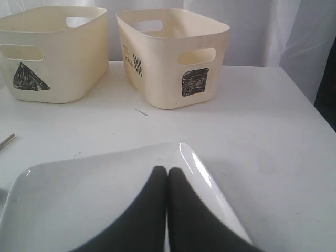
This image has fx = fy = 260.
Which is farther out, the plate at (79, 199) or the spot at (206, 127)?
spot at (206, 127)
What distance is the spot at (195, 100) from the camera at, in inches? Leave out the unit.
21.5
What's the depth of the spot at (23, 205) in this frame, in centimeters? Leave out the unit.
32.4
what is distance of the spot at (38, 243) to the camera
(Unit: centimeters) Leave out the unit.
28.7
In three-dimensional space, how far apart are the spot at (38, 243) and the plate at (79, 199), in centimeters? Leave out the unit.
6.5
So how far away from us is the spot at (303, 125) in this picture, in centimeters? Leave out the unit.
48.9
